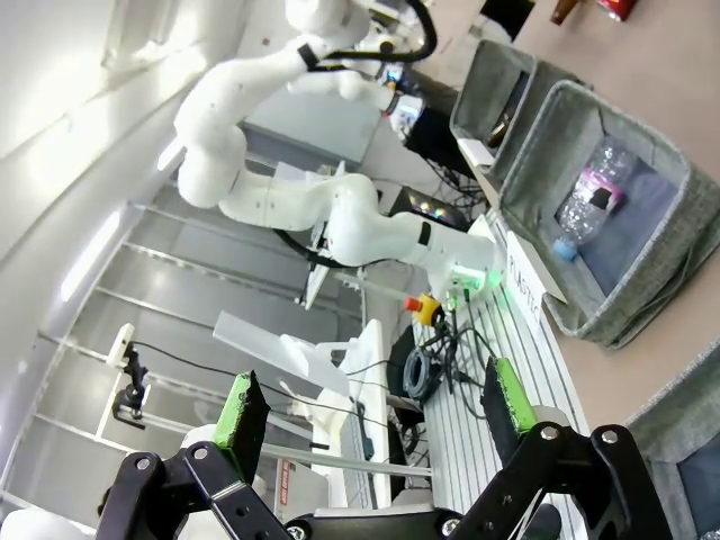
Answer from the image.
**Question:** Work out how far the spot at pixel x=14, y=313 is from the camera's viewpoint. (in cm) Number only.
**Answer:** 183

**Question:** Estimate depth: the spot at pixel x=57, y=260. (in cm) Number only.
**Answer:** 229

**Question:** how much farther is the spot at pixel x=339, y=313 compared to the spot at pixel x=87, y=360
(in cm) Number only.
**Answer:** 116

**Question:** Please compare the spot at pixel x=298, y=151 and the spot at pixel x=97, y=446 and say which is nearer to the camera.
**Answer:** spot at pixel x=97, y=446

